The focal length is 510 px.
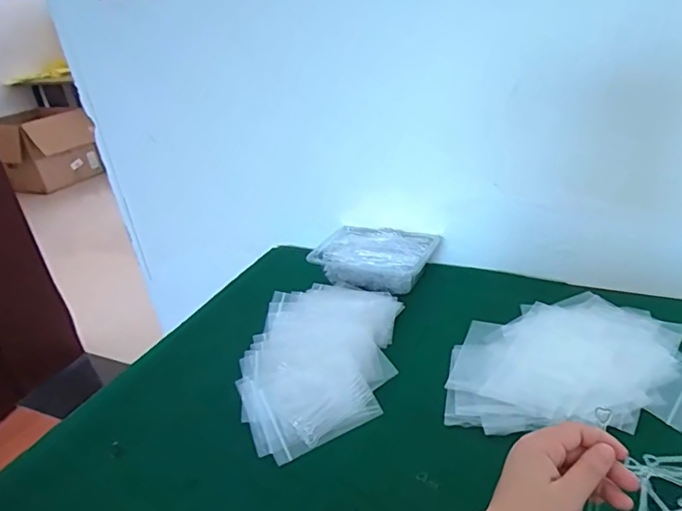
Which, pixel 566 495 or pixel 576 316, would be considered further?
pixel 576 316

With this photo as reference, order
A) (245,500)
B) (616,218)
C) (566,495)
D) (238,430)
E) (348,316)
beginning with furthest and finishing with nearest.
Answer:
(616,218) → (348,316) → (238,430) → (245,500) → (566,495)

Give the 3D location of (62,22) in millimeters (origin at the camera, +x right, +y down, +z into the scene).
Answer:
(-430, -362, 821)

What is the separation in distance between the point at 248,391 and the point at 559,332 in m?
0.363

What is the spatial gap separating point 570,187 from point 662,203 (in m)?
0.130

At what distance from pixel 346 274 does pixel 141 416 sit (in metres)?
0.324

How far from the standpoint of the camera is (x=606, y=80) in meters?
0.749

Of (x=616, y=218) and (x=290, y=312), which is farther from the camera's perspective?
(x=616, y=218)

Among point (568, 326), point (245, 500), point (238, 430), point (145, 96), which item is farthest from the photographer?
point (145, 96)

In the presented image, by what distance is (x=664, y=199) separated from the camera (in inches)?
27.98

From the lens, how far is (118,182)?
1025 millimetres

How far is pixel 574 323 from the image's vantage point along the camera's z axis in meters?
0.597

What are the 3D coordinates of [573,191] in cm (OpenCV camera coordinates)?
(36.8, -10.1, 78.3)

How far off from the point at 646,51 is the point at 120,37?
33.23 inches

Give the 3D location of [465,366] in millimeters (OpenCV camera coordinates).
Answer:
(144, 129, 582)

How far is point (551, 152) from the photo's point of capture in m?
0.799

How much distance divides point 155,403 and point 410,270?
0.361 m

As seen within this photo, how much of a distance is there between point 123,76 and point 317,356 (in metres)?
0.681

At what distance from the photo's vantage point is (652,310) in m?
0.619

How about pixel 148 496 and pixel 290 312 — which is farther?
pixel 290 312

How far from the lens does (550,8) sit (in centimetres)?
76.2

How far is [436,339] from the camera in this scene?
62.7cm

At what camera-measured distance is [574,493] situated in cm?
34.2
